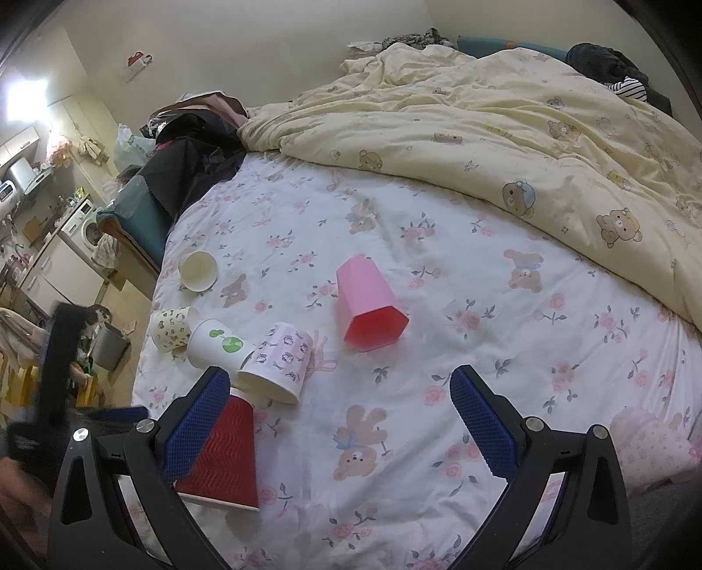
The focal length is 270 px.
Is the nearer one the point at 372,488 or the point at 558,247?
the point at 372,488

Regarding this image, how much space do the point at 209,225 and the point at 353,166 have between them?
0.356 m

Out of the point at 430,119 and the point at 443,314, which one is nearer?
the point at 443,314

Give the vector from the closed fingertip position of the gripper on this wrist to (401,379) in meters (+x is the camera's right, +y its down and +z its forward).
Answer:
(0.060, 0.051, 0.127)

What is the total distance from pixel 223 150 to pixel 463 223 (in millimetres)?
1065

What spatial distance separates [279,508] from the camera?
19.5 cm

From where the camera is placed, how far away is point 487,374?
0.224 m

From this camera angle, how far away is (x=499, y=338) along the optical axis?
0.237 metres

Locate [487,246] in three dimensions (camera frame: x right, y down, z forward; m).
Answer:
(0.184, -0.056, 0.301)

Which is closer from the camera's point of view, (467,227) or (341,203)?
(467,227)

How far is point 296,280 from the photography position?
0.389m

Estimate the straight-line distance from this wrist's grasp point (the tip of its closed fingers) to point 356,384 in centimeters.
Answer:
15.1

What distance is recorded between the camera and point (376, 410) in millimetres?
243

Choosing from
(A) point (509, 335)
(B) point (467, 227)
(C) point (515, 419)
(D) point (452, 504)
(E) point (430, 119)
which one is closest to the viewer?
(C) point (515, 419)

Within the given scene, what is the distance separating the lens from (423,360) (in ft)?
0.851

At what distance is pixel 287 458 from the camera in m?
0.234

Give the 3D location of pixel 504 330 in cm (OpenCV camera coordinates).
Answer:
(16.8, 4.0, 23.8)

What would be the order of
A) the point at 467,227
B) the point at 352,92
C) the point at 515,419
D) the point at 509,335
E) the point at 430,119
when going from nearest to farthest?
the point at 515,419 < the point at 509,335 < the point at 467,227 < the point at 430,119 < the point at 352,92

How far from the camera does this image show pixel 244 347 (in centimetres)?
28.2

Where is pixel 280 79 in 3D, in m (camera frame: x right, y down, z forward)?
(-0.335, -1.182, 1.138)

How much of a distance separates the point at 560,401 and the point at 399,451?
15.9cm

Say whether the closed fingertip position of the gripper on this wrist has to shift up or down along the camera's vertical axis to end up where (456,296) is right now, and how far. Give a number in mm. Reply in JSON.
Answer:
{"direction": "up", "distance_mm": 31}

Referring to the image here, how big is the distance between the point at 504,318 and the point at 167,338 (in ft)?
1.450

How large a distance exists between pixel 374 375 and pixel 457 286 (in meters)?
0.137

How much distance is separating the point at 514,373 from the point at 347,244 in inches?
11.36

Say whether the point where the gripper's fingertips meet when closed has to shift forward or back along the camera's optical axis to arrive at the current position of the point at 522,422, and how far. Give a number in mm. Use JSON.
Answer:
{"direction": "back", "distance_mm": 65}

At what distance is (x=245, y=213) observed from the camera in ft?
1.834
